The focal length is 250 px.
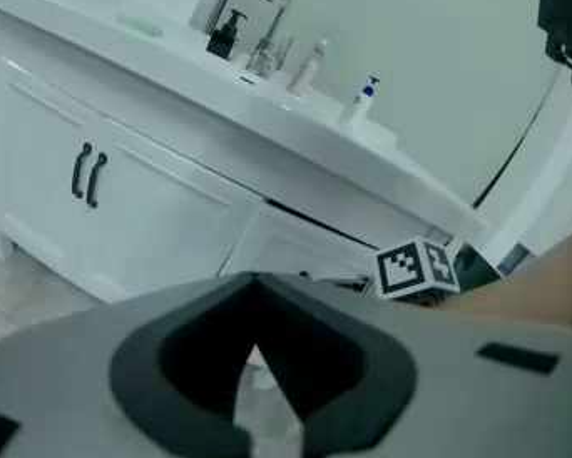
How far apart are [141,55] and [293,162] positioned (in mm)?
258

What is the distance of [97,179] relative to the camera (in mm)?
379

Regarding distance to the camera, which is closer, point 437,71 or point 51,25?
point 51,25

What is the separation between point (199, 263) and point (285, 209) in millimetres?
202

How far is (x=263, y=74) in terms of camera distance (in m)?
0.620

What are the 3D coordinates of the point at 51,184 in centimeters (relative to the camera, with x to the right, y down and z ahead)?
(-47.4, -5.7, 38.7)

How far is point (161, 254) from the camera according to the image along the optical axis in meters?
0.476

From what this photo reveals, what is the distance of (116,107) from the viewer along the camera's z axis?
0.995ft

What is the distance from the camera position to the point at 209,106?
0.904 feet

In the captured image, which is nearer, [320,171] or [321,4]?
[320,171]

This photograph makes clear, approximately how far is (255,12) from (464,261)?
4.059 ft

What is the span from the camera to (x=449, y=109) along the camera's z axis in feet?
3.038

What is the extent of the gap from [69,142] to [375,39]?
102.3 centimetres

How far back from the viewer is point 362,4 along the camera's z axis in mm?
670

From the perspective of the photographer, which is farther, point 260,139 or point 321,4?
point 321,4

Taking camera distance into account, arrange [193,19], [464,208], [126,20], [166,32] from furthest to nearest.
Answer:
[193,19] → [166,32] → [126,20] → [464,208]

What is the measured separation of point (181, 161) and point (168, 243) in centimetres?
17.6

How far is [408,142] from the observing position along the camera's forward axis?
3.334 feet

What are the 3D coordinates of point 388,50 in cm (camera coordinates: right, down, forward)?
(42.2, -65.2, 77.9)

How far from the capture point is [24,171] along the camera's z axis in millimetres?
369

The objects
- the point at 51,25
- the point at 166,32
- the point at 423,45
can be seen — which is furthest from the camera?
the point at 423,45

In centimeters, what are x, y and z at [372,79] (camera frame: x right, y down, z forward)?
(26.2, -41.4, 62.6)

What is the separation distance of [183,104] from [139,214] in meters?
0.229
